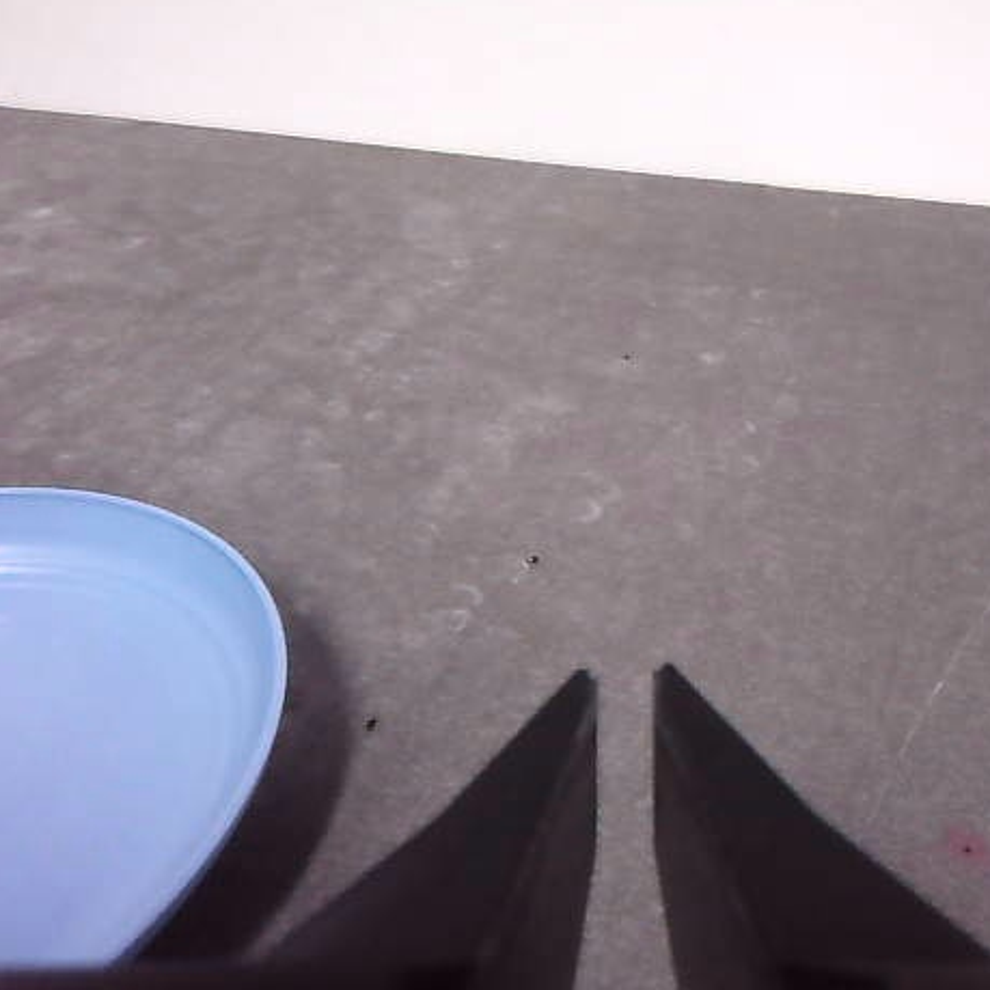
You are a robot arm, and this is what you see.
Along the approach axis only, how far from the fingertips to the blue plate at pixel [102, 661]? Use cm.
Along the gripper's pointing direction, the blue plate at pixel [102, 661] lies ahead of the fingertips by 13.5 centimetres.
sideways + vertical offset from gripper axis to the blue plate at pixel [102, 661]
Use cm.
The alignment correction needed for the blue plate at pixel [102, 661] in the gripper's frame is 14.8 centimetres to the left and 7.9 centimetres down.
